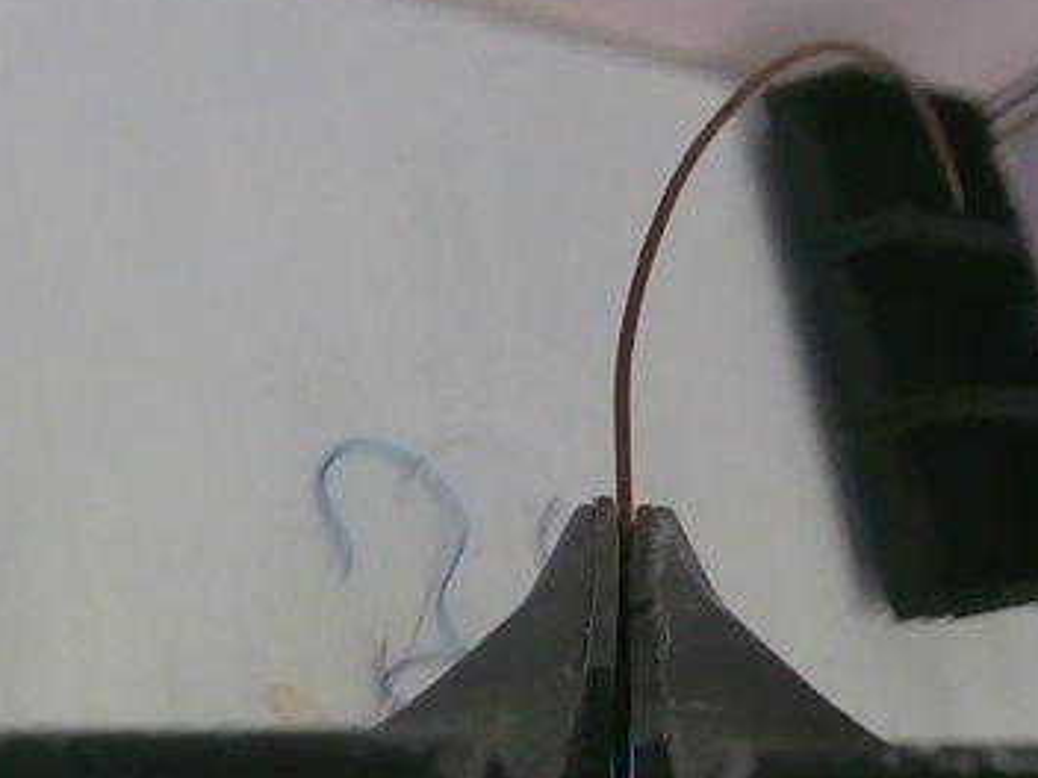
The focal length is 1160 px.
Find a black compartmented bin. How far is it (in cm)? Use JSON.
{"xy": [977, 490], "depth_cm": 71.5}
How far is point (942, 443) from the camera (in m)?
0.713
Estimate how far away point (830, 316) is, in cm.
73.8
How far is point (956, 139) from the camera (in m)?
0.847
